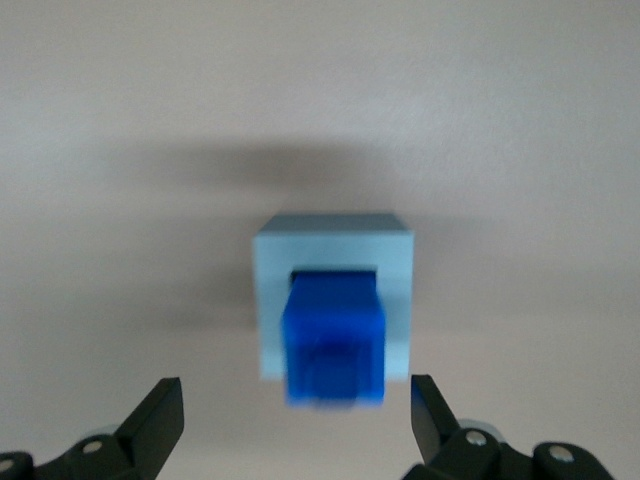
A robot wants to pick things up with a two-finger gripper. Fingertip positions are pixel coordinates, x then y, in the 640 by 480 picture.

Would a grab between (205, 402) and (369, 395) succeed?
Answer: No

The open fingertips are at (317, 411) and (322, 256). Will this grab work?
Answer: Yes

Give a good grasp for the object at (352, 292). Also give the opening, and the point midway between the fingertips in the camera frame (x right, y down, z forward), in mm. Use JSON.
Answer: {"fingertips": [[251, 338], [418, 341]], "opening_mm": 84, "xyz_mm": [5, 50, 195]}

